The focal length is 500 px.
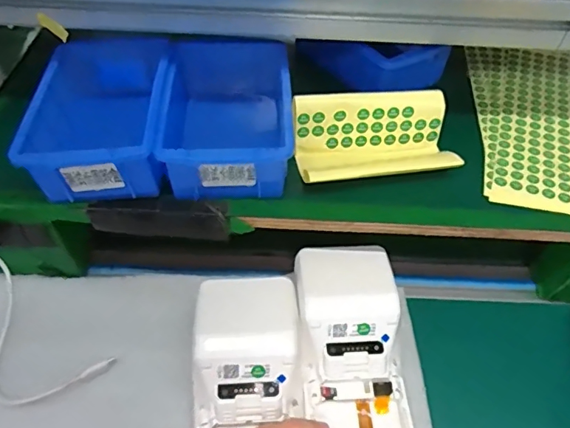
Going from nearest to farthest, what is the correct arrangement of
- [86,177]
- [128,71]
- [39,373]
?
1. [86,177]
2. [39,373]
3. [128,71]

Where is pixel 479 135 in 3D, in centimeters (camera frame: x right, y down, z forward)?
(17.0, -6.9, 43.4)

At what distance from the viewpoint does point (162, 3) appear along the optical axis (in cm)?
40.7

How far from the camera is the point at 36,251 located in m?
0.421

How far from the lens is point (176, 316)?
416 millimetres

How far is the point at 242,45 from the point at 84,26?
13.3 cm

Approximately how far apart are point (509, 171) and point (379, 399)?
0.208m

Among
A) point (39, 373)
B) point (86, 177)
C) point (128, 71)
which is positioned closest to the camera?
point (86, 177)

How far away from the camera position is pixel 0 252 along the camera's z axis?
42.3 cm

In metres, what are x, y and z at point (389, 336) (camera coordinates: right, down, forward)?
(0.079, 0.094, 0.378)

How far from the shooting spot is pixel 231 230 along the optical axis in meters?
0.381

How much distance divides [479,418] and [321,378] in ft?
0.462

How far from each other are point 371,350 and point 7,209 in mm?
301

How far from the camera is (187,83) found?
436 mm

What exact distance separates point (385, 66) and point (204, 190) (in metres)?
0.187

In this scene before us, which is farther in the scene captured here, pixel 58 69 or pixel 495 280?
pixel 495 280

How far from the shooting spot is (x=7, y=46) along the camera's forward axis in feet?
2.410

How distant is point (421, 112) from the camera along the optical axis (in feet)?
1.321

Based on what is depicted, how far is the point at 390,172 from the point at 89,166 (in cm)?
22.3

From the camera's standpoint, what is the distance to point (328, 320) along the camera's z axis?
1.234 feet

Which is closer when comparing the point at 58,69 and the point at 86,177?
the point at 86,177

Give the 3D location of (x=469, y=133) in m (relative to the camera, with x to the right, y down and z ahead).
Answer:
(0.162, -0.070, 0.436)

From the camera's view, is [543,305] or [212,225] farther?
[543,305]
